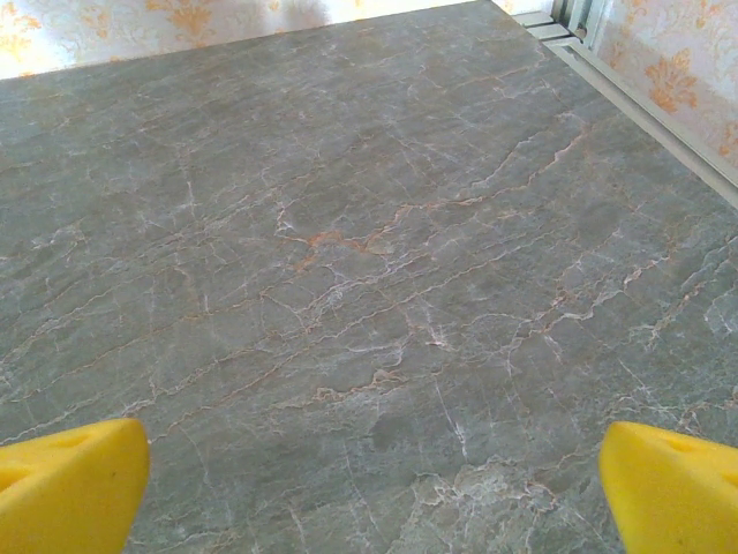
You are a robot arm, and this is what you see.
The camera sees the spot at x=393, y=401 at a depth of 17 cm.
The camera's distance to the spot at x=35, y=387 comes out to 18 cm.
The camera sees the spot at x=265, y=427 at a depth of 17 cm.
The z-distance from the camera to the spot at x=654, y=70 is 37 cm.
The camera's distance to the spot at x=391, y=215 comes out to 24 cm.
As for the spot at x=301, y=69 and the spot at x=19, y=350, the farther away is the spot at x=301, y=69.
